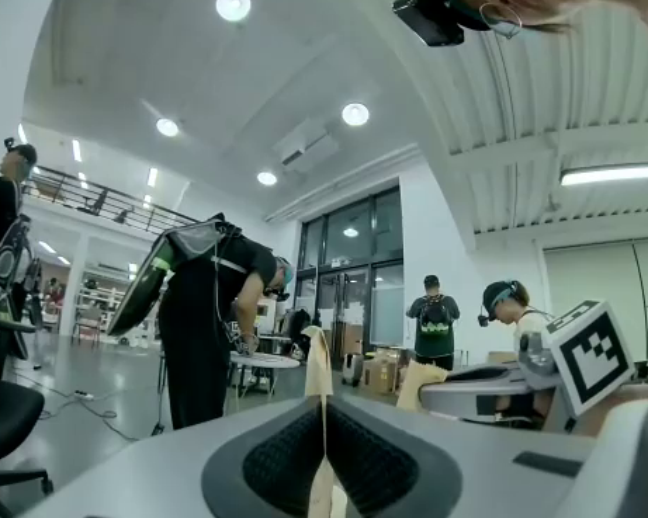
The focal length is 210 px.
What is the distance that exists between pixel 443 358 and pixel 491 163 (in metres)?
2.139

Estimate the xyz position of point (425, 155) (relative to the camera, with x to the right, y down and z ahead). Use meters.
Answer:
(0.868, -0.921, 1.690)

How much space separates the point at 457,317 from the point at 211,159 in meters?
6.906

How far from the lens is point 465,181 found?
2.116 meters

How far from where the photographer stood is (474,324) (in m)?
2.763

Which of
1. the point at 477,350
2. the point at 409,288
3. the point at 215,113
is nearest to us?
the point at 477,350

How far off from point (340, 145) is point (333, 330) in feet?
14.917

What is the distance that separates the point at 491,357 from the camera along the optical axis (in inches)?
95.51

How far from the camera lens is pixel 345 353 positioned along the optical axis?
14.475ft

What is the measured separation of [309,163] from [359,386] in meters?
5.118

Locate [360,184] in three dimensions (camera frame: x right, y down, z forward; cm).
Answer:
(90.4, -186.9, 519.4)

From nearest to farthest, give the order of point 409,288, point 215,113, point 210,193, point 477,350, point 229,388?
point 229,388, point 477,350, point 409,288, point 215,113, point 210,193

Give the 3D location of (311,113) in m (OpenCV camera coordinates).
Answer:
(-0.262, -3.278, 4.342)

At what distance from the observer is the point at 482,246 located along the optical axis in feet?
10.034

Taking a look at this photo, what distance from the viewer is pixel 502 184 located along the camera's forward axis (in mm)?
2054

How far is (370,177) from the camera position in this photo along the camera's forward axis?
5091 mm

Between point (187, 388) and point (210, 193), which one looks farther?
point (210, 193)

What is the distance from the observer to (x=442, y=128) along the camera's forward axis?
1.589 meters

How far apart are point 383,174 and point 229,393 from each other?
17.103 feet

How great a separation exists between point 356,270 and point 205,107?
5288 millimetres

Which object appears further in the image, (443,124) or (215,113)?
(215,113)

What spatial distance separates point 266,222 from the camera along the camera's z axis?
23.228 feet

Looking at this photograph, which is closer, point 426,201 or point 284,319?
point 426,201
